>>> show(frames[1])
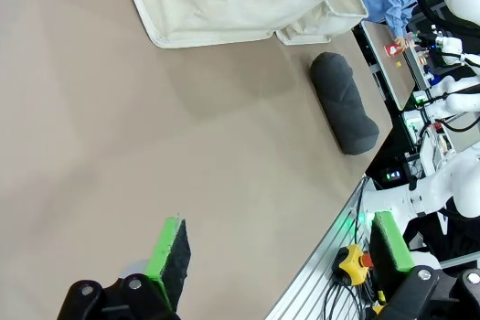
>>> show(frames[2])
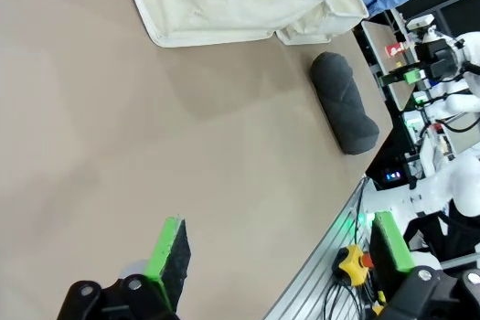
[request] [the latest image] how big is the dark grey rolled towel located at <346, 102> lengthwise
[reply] 210 millimetres
